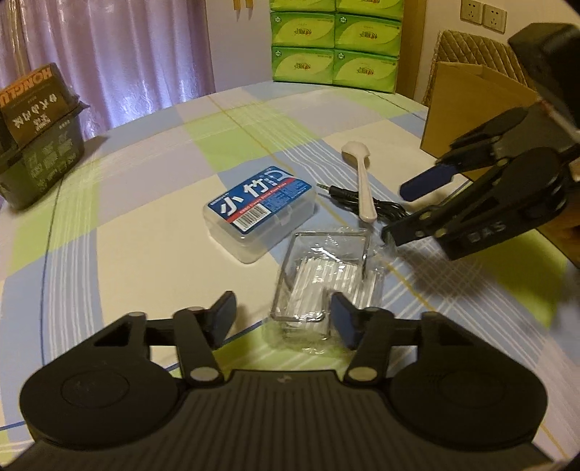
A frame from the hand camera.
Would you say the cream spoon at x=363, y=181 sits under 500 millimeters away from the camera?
Yes
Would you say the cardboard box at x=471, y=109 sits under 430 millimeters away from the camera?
Yes
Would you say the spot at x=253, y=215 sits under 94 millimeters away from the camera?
No
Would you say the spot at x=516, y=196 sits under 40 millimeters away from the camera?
No
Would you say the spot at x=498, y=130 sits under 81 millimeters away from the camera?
No
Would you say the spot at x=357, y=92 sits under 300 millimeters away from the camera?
No
